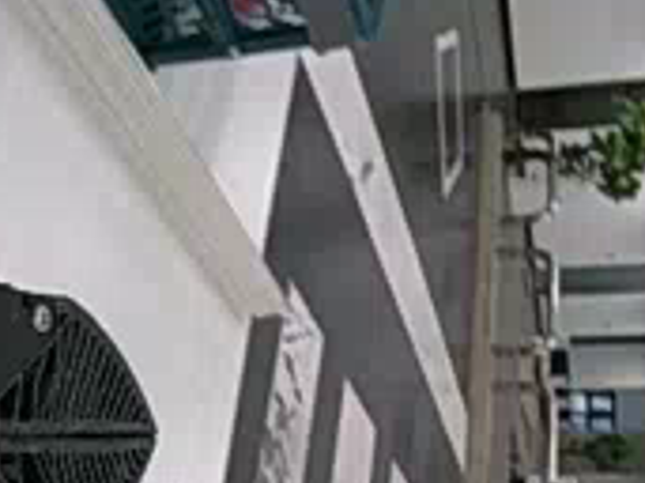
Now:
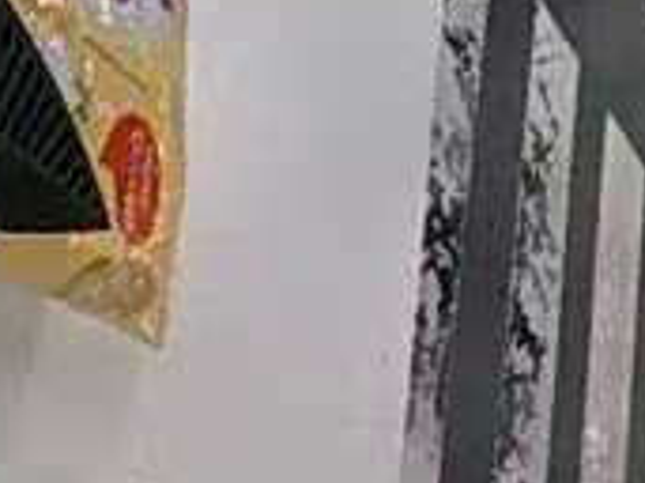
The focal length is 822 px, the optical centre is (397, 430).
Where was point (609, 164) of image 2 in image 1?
[344, 427]
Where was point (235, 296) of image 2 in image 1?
out of view
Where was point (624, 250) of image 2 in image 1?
out of view
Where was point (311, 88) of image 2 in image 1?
out of view
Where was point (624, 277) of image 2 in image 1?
out of view
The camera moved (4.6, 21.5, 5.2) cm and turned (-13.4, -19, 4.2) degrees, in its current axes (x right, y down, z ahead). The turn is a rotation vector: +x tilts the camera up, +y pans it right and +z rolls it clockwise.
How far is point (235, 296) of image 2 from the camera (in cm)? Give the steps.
In image 1: out of view, so can't triangulate
Depth by eye ≈ 42.5 cm
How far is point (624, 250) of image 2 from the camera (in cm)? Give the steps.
In image 1: out of view, so can't triangulate
Depth by eye ≈ 344.7 cm
